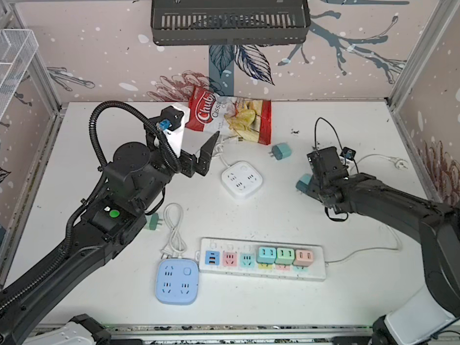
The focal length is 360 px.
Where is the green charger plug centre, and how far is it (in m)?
(285, 256), 0.819 m
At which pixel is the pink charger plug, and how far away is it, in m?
(304, 257), 0.818 m
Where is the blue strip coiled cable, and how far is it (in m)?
(177, 244), 0.903 m
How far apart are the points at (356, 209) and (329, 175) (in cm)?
10.8
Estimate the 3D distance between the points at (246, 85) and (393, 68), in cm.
48.2
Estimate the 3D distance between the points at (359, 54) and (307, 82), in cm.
18.3
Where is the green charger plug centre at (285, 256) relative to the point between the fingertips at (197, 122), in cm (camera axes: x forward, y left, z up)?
10.7, -19.9, -30.5
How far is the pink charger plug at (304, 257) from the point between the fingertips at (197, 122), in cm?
40.6
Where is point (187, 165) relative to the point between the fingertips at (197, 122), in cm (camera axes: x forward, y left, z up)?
-7.0, 1.7, -7.9
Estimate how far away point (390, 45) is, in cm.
109.9
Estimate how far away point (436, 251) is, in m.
0.470
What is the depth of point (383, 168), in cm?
106.2
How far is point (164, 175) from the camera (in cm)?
61.6
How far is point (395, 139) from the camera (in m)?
1.139
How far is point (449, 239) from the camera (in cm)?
47.3
